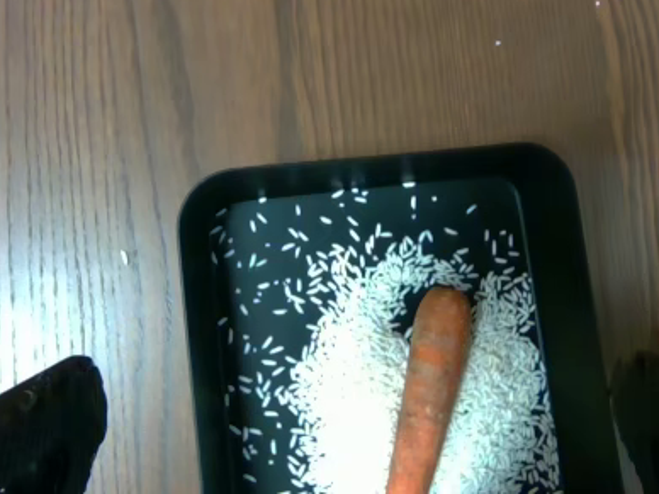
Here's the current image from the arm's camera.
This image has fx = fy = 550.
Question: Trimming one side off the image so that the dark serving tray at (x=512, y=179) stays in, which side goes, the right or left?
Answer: left

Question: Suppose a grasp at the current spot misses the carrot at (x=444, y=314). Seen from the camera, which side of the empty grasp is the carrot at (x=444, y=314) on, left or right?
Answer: right

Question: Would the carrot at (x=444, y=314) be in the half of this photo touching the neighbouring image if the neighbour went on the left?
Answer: no

